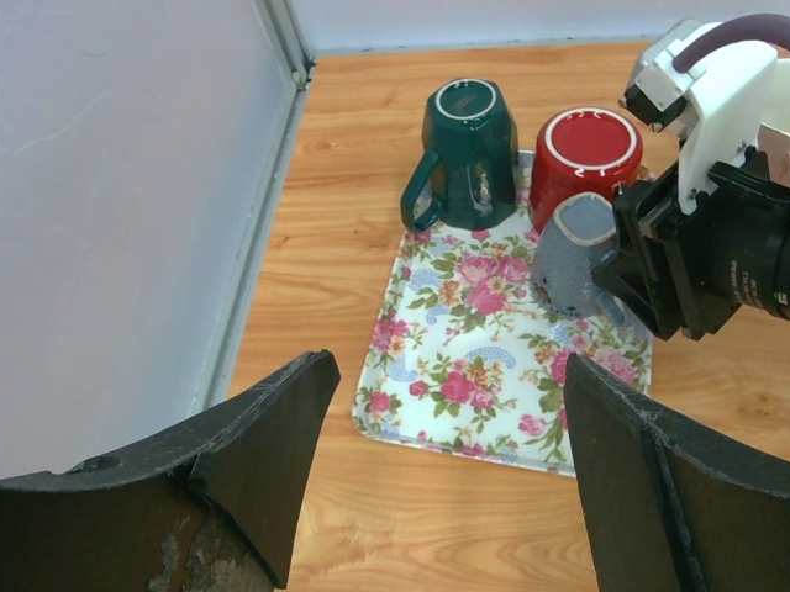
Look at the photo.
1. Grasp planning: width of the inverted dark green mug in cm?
It's about 8.0 cm across.
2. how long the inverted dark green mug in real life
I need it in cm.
About 12.4 cm.
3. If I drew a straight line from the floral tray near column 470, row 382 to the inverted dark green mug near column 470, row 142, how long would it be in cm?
About 18.5 cm apart.
